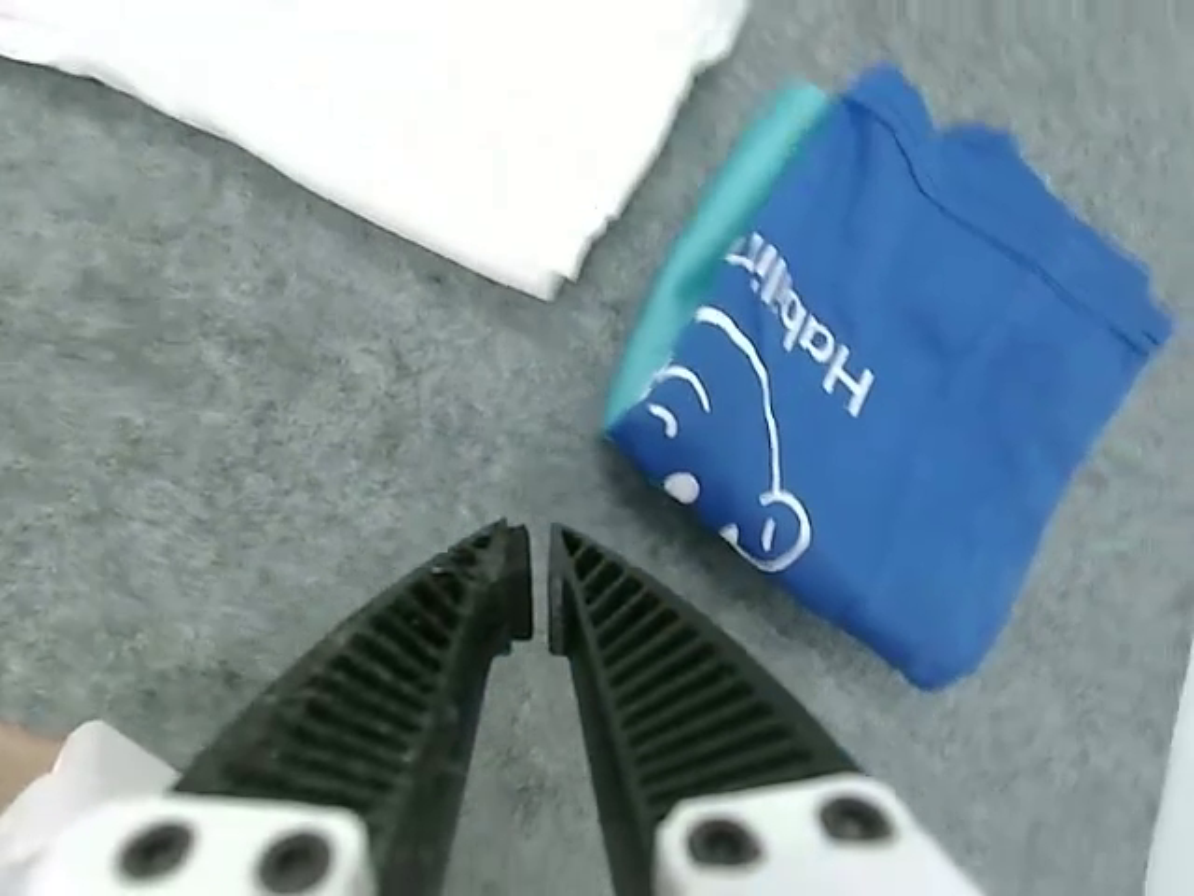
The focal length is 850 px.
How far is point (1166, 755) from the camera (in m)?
0.447
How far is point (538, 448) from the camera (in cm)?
27.1
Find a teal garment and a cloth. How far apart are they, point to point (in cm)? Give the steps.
Teal garment: at (732, 196), depth ~ 28.9 cm
Cloth: at (905, 355), depth ~ 30.4 cm
Gap in the image plane ~ 8.3 cm
Depth gap = 30.4 - 28.9 = 1.5 cm
Total distance = sqrt(gap in the image plane**2 + depth gap**2) = sqrt(8.3**2 + 1.5**2) = 8.4 cm
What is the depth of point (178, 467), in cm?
22.4
